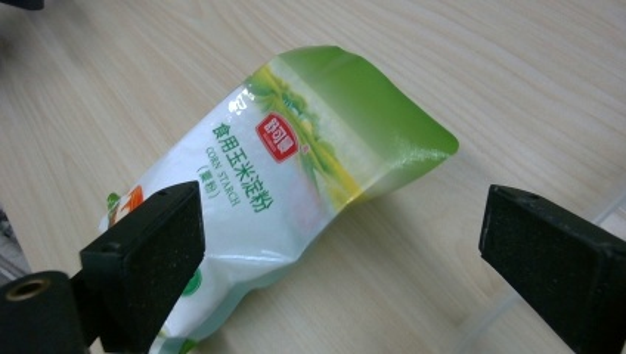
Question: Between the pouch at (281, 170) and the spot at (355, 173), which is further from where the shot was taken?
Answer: The pouch at (281, 170)

